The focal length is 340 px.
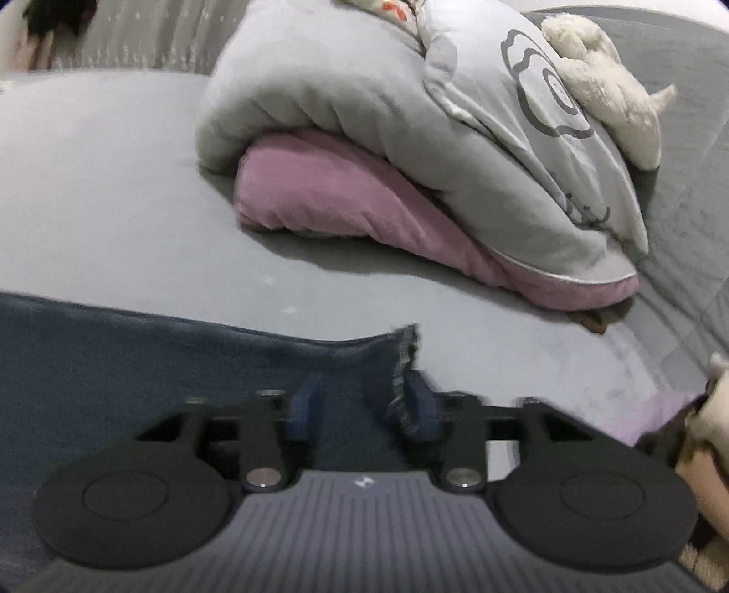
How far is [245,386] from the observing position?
0.493 feet

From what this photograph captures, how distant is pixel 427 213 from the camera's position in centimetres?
26.6

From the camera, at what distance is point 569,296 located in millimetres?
318

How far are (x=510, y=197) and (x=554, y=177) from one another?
0.234 feet

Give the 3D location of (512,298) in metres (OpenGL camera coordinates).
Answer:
(0.150, 0.001, -0.327)

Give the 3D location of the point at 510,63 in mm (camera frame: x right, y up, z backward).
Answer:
(128, 210, -229)

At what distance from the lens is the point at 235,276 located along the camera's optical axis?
0.22m

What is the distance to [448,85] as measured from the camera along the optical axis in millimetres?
217

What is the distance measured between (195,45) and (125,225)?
2.12 m

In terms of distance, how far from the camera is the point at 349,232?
10.01 inches

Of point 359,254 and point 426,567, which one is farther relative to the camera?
point 359,254

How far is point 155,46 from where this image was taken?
53.49 inches

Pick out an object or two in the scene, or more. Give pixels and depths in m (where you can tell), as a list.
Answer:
- frayed hem (403, 360)
- jeans (136, 356): 0.134 m
- plush toy (606, 91): 0.261 m

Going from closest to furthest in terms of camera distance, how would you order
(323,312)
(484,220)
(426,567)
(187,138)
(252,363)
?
(426,567) < (252,363) < (323,312) < (484,220) < (187,138)

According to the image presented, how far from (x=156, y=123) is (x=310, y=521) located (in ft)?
1.90

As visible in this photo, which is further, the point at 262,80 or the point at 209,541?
the point at 262,80

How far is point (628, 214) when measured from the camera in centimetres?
32.2

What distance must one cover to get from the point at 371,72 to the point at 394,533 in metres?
0.27
